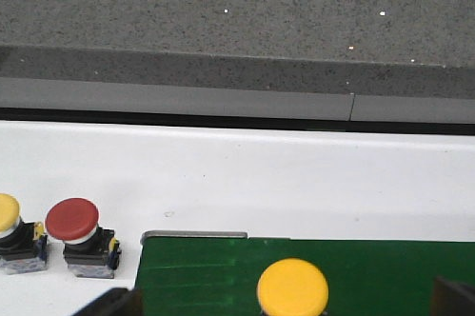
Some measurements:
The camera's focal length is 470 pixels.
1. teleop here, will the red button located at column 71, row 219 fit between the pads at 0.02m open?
No
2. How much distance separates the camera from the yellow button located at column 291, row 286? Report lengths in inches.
10.5in
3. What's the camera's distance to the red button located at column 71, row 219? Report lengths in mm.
354mm
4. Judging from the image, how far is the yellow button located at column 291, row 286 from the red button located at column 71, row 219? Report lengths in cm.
19.0cm
